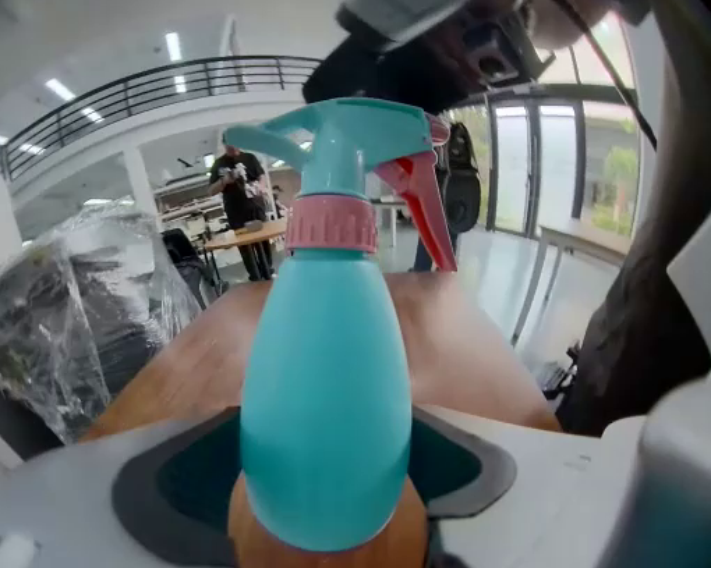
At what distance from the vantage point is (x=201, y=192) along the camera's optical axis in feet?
10.948

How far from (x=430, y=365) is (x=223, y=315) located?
0.408 metres

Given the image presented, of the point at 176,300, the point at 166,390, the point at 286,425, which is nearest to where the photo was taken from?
the point at 286,425

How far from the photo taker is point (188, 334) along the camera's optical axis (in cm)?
33.2

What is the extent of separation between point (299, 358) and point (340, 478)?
0.037 metres

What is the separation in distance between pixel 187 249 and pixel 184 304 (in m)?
0.841

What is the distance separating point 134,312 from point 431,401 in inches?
23.30

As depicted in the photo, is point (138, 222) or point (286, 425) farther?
point (138, 222)

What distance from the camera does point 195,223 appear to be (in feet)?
9.967

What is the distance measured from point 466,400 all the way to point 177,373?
39.3cm

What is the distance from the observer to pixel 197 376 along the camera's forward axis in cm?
23.5

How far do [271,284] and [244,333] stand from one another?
0.716 feet

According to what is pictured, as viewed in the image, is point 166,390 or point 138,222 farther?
point 138,222

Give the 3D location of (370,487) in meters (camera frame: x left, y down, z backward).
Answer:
(-0.007, 0.061, -0.047)

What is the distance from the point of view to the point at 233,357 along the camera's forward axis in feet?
0.909

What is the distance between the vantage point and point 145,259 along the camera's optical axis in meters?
0.377

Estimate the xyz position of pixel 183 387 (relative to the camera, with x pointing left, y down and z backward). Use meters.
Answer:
(0.235, 0.141, -0.212)

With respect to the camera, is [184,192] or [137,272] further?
[184,192]

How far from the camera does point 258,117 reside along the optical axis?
2.825m

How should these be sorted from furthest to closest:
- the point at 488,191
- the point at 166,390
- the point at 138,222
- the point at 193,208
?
the point at 488,191 → the point at 193,208 → the point at 138,222 → the point at 166,390

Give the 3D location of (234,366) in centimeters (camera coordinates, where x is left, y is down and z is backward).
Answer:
(17.1, 11.8, -25.7)

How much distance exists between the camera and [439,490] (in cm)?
4.9

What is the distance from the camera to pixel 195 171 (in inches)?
129.18
